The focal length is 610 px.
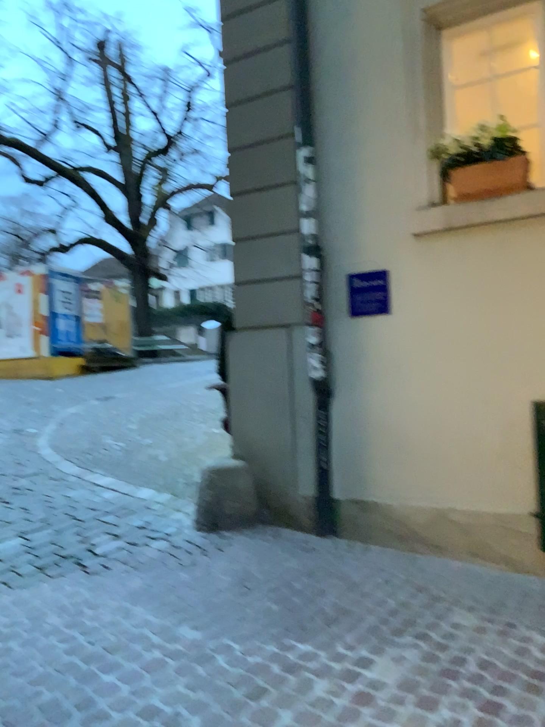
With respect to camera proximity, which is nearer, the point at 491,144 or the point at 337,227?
the point at 491,144

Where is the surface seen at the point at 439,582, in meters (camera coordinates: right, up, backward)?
(0.89, -1.20, -3.20)

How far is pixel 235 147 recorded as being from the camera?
431cm

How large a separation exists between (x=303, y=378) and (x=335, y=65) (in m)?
2.02

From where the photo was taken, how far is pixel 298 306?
407cm

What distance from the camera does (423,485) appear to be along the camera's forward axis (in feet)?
12.1

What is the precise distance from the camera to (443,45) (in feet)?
12.3

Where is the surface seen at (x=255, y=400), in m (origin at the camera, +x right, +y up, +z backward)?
(-0.11, -0.31, -4.24)

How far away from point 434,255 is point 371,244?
40cm

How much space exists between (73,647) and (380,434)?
6.94 feet

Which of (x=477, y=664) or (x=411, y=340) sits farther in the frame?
(x=411, y=340)

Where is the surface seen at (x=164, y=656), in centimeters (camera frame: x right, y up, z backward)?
(-43, -122, -247)

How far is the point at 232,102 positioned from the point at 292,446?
2.46 m

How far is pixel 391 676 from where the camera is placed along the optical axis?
2.34 m

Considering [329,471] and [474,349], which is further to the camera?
[329,471]

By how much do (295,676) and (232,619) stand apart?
20.7 inches

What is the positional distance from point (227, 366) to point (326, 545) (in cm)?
143

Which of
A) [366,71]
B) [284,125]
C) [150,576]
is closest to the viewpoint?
[150,576]

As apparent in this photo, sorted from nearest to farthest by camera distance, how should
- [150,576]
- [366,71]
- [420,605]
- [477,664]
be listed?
[477,664] → [420,605] → [150,576] → [366,71]

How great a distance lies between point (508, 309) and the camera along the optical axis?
3.42 metres

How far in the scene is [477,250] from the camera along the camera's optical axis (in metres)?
3.50

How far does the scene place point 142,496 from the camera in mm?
4672

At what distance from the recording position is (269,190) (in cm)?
416
